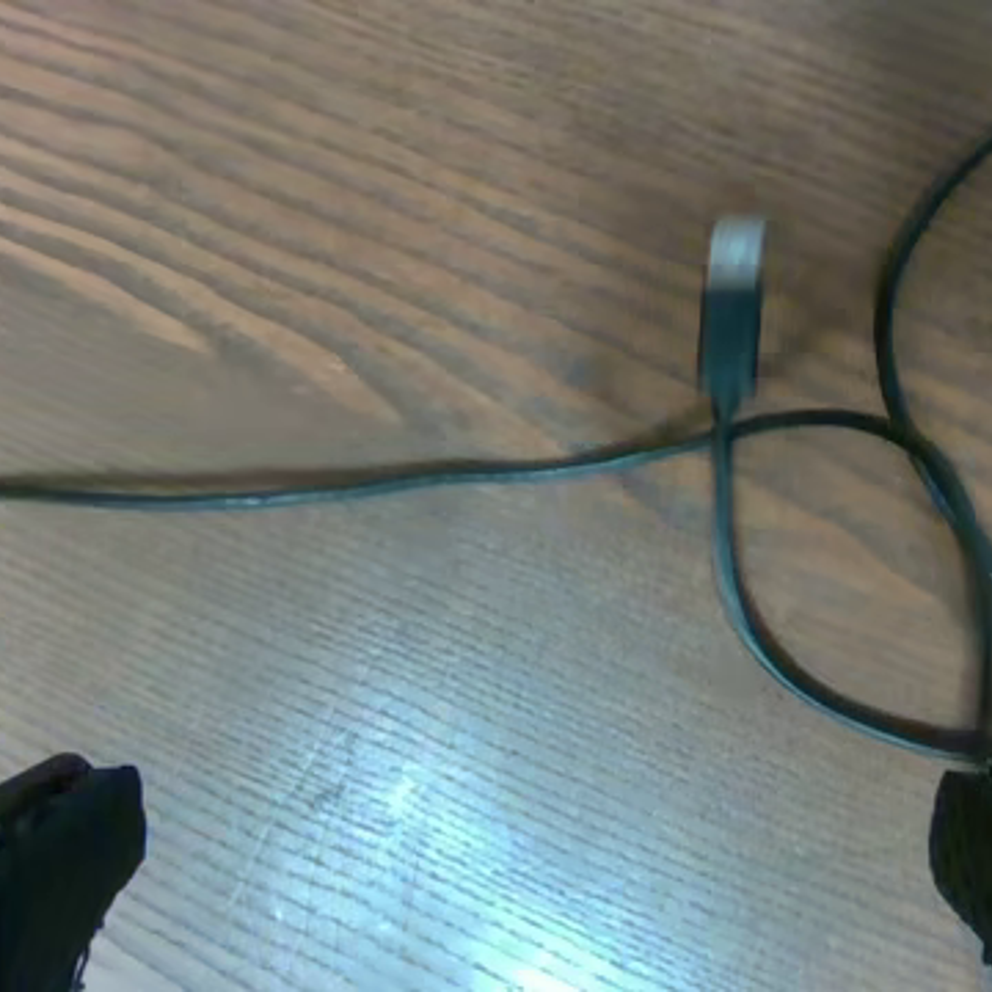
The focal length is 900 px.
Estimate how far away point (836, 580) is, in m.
0.243
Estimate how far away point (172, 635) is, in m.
0.261
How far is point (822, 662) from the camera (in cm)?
24.3
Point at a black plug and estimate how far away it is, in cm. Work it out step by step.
Location: (734, 260)
Opposite edges: (724, 420), (736, 219)
Span in the image = √((736 - 724)² + (420 - 219)²) = 201 px
Real span ≈ 5.6 cm
Distance = focal length × real span / span in the image = 900 × 5.6 / 201 = 25.1 cm
